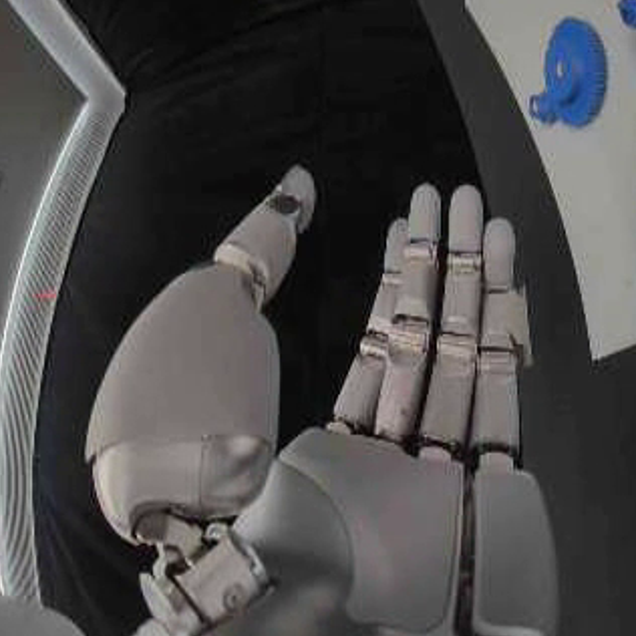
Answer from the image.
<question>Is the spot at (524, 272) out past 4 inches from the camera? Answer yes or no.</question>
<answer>yes</answer>
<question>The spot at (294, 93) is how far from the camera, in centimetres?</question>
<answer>Somewhere near 92.9 centimetres.</answer>
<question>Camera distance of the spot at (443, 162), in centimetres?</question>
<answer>73.0 centimetres.</answer>
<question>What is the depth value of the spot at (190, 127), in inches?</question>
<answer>Roughly 42.2 inches from the viewpoint.</answer>
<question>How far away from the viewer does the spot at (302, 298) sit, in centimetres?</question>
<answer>About 78.0 centimetres.</answer>
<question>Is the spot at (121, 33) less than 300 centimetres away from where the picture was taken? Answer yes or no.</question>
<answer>yes</answer>
